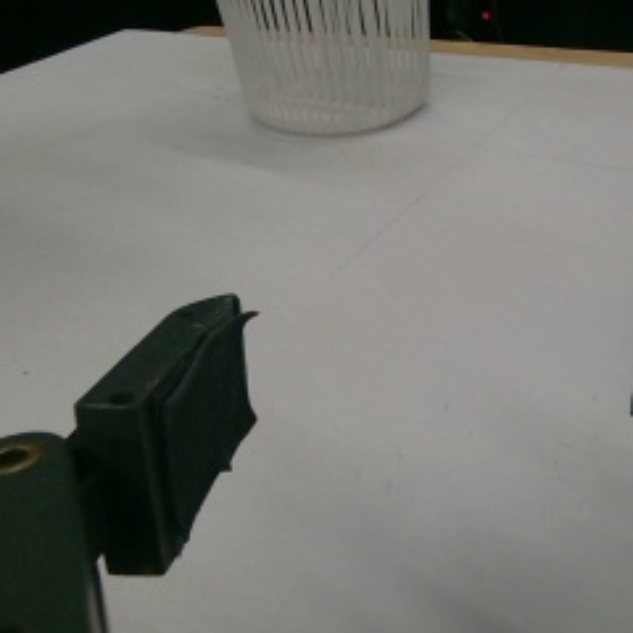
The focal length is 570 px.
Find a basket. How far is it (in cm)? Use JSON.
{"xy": [328, 59], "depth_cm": 31.1}
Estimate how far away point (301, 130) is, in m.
0.349
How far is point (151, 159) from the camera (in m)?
0.351
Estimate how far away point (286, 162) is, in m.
0.327
